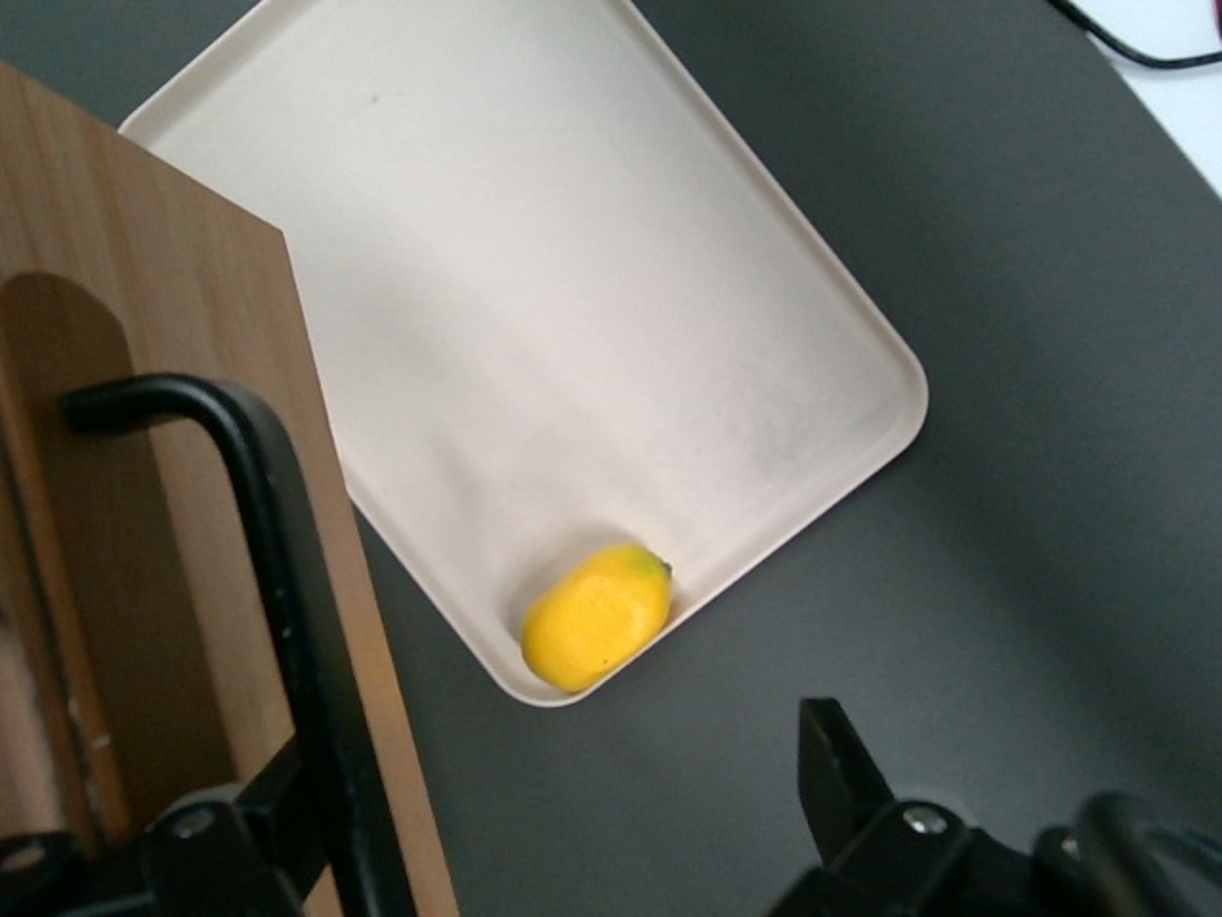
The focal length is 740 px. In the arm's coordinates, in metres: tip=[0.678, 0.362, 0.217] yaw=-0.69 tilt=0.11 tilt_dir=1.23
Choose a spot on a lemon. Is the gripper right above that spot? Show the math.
Lemon: pixel (600, 618)
Where the gripper would land: (618, 561)
Gap right in the image ~ -0.008 m
Gap up in the image ~ -0.025 m
Image right, in the arm's axes = (cos(yaw), sin(yaw)) = (cos(-0.69), sin(-0.69)) = (0.771, -0.637)
Image up, in the arm's axes = (-sin(yaw), cos(yaw)) = (0.637, 0.771)
Move = gap right * image right + gap up * image up = -0.008 * (0.771, -0.637) + (-0.025) * (0.637, 0.771) = (-0.022, -0.014) m
Target = tip + move = (0.678, 0.362) + (-0.022, -0.014) = (0.656, 0.348) m
Length of the move = sqrt((-0.022)**2 + (-0.014)**2) = 0.026 m
Lined up (within 0.02 m)? 0.026 >= 0.02, so no
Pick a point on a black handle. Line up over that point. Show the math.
Black handle: pixel (287, 574)
Where the gripper would land: (618, 561)
Gap right in the image ~ -0.038 m
Gap up in the image ~ 0.038 m
Image right, in the arm's axes = (cos(yaw), sin(yaw)) = (cos(-0.69), sin(-0.69)) = (0.771, -0.637)
Image up, in the arm's axes = (-sin(yaw), cos(yaw)) = (0.637, 0.771)
Move = gap right * image right + gap up * image up = -0.038 * (0.771, -0.637) + 0.038 * (0.637, 0.771) = (-0.005, 0.054) m
Target = tip + move = (0.678, 0.362) + (-0.005, 0.054) = (0.673, 0.416) m
Length of the move = sqrt((-0.005)**2 + 0.054**2) = 0.054 m
Lined up to begin with (within 0.02 m)? 0.054 >= 0.02, so no
